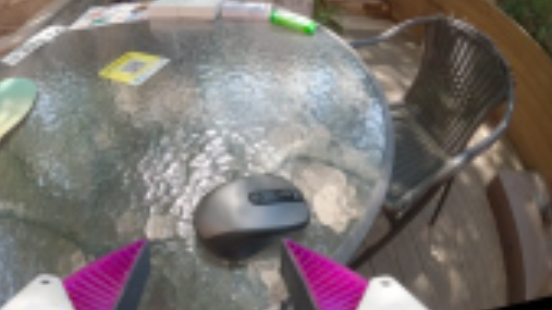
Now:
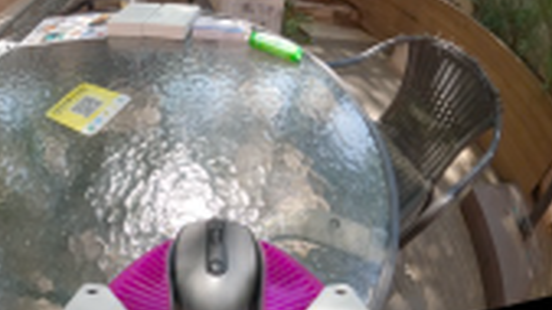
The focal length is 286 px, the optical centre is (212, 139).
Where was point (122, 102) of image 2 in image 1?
[163, 64]
